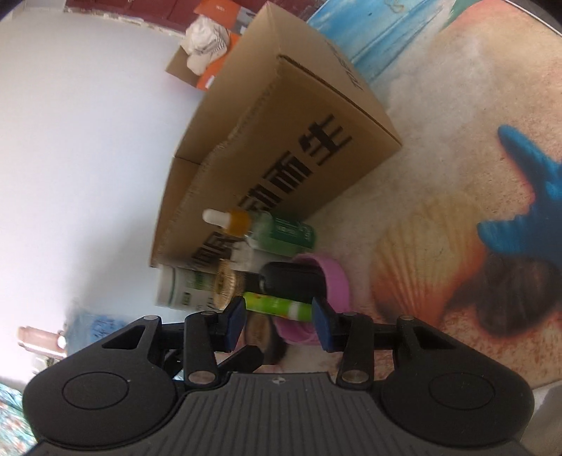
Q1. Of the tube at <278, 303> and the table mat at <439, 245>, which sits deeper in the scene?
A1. the tube

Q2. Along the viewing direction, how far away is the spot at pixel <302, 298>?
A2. 18 centimetres

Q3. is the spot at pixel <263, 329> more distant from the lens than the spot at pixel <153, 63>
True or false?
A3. false

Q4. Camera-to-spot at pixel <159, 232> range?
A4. 34 centimetres

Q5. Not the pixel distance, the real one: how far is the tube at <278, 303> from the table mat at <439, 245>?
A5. 12 centimetres

